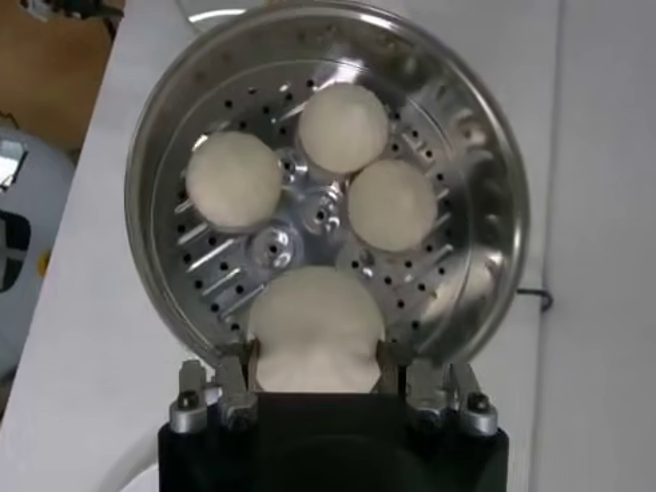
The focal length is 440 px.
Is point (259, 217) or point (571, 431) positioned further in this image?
point (571, 431)

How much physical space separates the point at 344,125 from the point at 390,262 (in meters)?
0.124

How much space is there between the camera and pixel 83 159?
48.7 cm

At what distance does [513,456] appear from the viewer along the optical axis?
0.532 metres

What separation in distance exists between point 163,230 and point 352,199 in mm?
158

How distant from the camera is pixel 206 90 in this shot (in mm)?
353

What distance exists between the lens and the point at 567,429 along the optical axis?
0.537m

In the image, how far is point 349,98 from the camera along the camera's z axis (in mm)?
358

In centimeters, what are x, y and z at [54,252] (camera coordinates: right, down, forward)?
(-30.3, 0.7, 46.1)

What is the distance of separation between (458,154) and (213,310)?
251mm

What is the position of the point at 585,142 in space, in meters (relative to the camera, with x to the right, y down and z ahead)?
(0.341, -0.138, 0.603)

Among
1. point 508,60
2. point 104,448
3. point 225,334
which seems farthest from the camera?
point 508,60

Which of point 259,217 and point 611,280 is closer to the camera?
point 259,217

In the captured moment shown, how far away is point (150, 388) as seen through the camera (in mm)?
457

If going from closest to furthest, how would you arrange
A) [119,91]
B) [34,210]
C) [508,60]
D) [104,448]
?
[104,448] < [119,91] < [508,60] < [34,210]

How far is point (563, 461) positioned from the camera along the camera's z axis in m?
0.530

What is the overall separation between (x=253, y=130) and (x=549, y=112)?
18.27 inches

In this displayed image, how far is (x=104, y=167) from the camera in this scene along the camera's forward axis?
1.608 ft

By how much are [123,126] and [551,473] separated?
25.59 inches

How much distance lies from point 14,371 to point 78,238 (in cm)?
65.6

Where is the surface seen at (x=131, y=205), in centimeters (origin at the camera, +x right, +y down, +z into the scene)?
(-12.9, -2.7, 27.7)

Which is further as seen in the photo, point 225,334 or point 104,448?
point 104,448

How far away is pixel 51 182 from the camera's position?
3.085ft
